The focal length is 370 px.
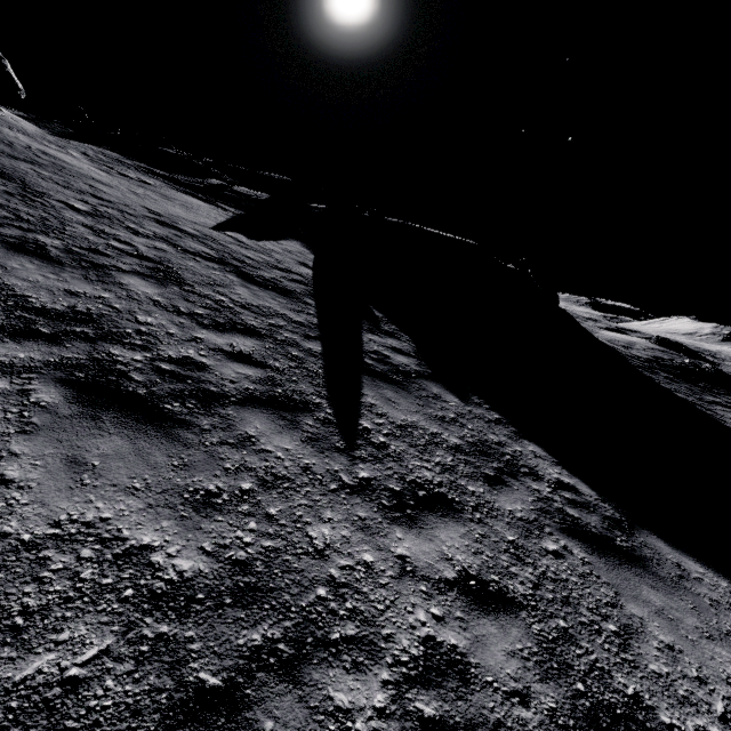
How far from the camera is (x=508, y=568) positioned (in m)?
3.66

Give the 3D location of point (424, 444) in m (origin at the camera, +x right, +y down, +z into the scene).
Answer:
(0.84, 1.13, 5.20)

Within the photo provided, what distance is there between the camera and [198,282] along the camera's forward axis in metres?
7.53

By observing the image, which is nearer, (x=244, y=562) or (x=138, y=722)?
(x=138, y=722)

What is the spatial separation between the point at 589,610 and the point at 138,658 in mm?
3851

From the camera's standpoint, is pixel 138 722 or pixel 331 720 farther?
pixel 331 720

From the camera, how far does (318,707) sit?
6.84ft

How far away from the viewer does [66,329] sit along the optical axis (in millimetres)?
4371

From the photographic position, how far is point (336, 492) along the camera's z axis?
12.0 ft

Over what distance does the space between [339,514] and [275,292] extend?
6662mm

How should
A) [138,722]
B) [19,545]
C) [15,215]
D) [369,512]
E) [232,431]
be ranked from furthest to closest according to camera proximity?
[15,215] > [232,431] > [369,512] > [19,545] > [138,722]

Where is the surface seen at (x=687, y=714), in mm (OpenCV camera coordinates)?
(2598, 2819, 2953)

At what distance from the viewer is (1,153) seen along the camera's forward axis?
11.0 metres

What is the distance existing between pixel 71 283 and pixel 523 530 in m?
7.06

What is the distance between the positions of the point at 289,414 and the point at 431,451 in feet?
6.65

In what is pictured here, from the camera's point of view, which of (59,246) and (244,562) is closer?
(244,562)

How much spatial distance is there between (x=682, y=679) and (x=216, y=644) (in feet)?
13.2

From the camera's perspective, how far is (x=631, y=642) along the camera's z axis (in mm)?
3402

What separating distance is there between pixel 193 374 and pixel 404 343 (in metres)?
5.80

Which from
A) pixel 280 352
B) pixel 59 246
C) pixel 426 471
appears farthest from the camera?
pixel 59 246

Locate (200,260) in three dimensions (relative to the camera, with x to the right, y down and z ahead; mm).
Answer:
(-4043, -2560, 8953)

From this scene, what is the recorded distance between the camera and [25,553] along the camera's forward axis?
2.21 meters

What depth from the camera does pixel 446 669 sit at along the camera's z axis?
2.54m
